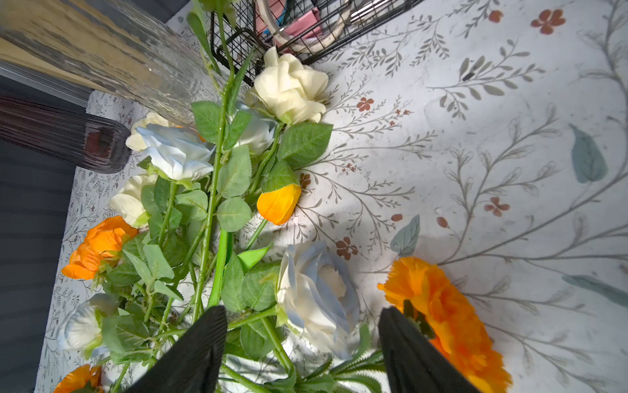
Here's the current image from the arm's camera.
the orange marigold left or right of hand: right
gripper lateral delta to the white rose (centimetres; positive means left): -0.6
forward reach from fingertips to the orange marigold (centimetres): 1.8
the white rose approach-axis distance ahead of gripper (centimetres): 4.4
